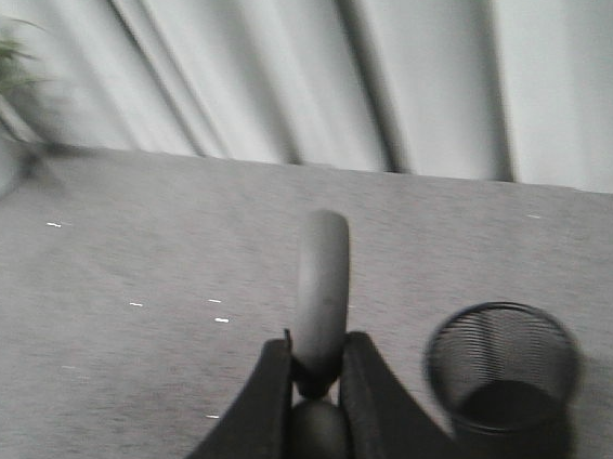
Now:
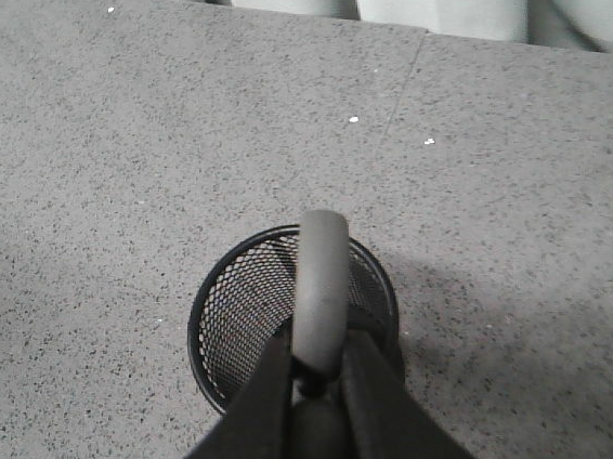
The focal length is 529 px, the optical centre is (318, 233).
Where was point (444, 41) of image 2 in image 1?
[588, 196]
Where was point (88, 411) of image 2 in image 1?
hidden
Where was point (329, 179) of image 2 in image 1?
[501, 291]
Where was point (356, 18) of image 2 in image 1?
[514, 181]
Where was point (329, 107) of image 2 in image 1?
[497, 241]
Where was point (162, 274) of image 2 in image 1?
hidden
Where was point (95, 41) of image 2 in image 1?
[313, 199]
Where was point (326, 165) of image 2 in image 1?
[497, 281]
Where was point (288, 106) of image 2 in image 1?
[463, 240]
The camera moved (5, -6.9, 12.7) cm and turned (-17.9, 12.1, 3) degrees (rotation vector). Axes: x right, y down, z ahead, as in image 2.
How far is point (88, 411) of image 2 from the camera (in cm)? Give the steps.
In image 1: hidden, so can't triangulate
Estimated depth ≈ 31.9 cm
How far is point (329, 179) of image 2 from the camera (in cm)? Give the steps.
In image 1: (501, 291)
Lens distortion: small
Without the rotation = (501, 291) rotated by (17.9, -12.1, -3) degrees = (382, 118)
Disparity in y = 118 - 179 = -61 px
Pixels from centre = 118 - 233 = -115 px
Depth = (focal length * move down - pixels from centre * move ahead) / disparity = (529 * (-6.9) - (-115) * 12.7) / (-61) = (-3650.1 - (-1460.5)) / (-61) = -2189.6 / (-61) = 35.9 cm
